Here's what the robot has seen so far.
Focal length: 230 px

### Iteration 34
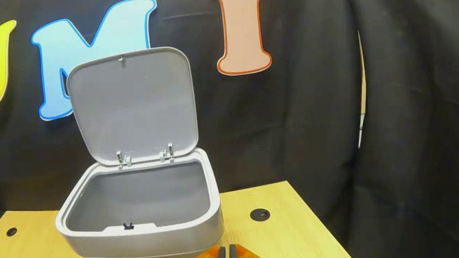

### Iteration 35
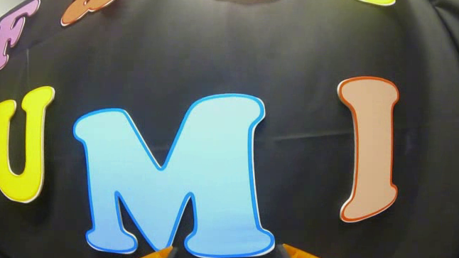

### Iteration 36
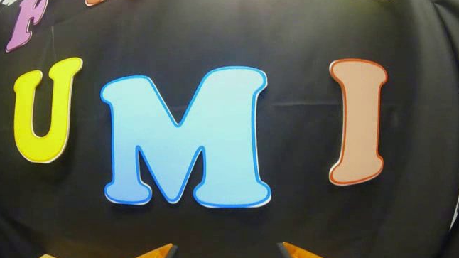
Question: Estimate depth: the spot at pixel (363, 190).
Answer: 46.3 cm

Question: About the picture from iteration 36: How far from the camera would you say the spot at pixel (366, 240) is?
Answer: 47.3 cm

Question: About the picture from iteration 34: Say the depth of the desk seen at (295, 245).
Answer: 45.4 cm

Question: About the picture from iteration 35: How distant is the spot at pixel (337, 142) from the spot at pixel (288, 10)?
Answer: 32.7 cm

